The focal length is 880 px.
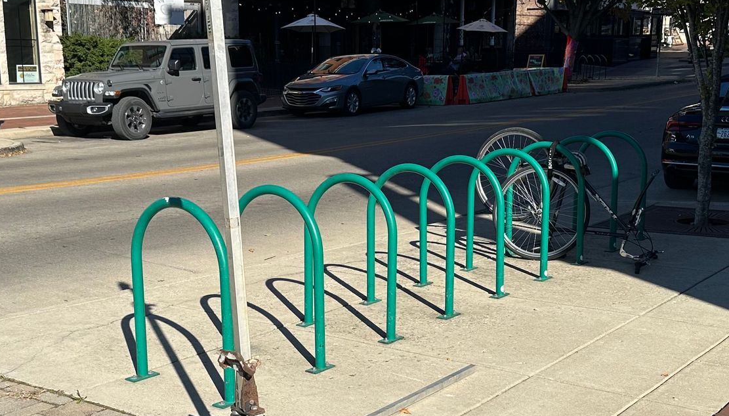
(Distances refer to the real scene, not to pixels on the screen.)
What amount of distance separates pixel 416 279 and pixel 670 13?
4372mm

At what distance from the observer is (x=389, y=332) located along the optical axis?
5.97 metres

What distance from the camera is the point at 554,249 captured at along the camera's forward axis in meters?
8.27

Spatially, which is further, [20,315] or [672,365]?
[20,315]

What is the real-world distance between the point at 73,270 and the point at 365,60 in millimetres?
16490

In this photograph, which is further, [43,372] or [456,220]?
[456,220]

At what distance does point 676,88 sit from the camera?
3326cm

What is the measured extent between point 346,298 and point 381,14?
2612 cm

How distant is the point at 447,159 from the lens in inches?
272

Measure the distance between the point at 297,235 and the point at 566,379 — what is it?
4.62m

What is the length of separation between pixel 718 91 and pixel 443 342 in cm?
517

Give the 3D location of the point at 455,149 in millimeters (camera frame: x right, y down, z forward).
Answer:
(1580, -1023, 15334)

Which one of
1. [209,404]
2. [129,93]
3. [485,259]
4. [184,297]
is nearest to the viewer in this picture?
[209,404]

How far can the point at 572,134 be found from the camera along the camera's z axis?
17.5 m

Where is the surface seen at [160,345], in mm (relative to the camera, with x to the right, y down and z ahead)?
(-1366, 918, 5932)

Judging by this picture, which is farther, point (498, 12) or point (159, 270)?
point (498, 12)

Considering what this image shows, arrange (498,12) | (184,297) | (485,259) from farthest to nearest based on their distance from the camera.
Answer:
(498,12) > (485,259) > (184,297)

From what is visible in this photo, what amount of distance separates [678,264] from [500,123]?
39.0ft

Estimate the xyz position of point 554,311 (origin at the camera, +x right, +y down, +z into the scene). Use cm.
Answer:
(141, 77, 663)

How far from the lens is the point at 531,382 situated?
525cm

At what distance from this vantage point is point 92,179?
41.5 feet

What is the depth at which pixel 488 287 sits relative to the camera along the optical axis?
7.31m

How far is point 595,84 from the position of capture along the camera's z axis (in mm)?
34580
